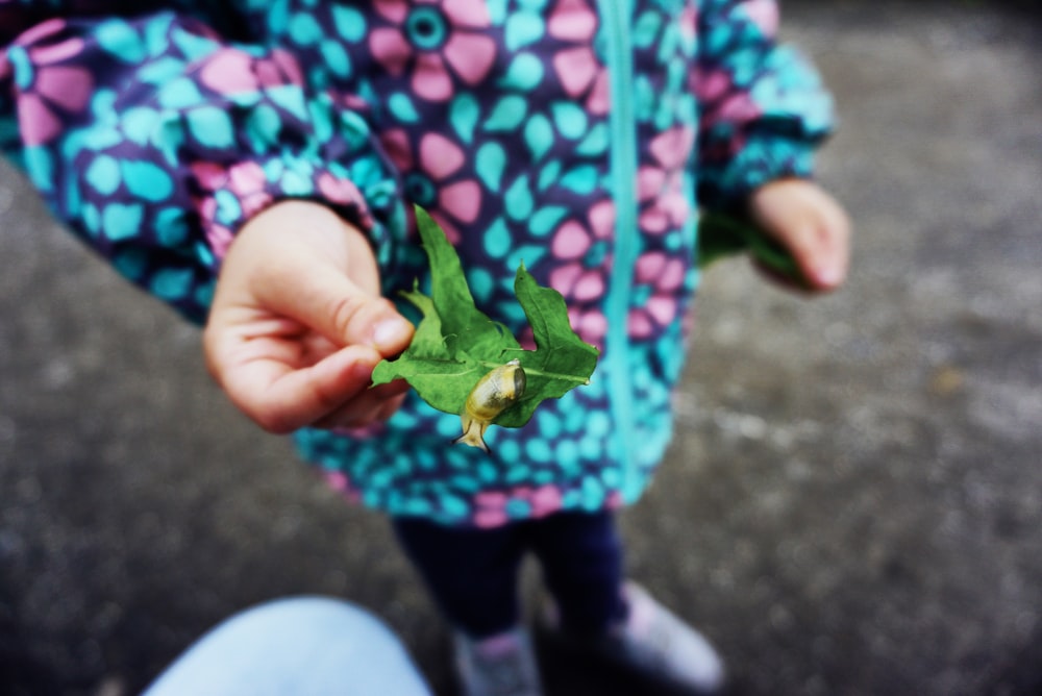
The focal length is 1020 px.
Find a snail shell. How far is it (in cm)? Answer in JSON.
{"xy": [490, 401], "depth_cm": 28.1}
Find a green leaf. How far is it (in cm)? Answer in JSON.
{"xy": [484, 339], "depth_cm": 30.8}
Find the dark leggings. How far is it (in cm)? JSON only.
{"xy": [497, 563], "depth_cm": 61.6}
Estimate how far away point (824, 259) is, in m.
0.559
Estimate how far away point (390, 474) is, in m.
0.539
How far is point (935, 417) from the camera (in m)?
0.885
